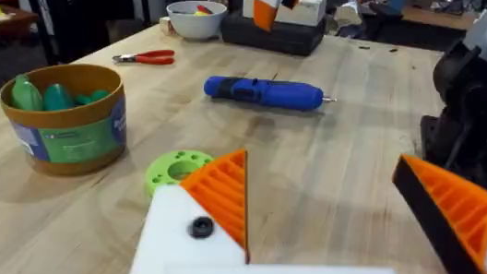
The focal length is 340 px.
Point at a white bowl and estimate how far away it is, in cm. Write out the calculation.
Pixel: (195, 17)
Endpoints: (170, 20), (220, 20)
Span in the image = 220 - 170 = 50 px
Real span ~ 12.4 cm
Distance from the camera = focal length * real span / span in the image = 340 * 12.4 / 50 = 84.3 cm
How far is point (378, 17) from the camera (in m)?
1.591
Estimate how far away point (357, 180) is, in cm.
43.7
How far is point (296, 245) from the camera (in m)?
0.349
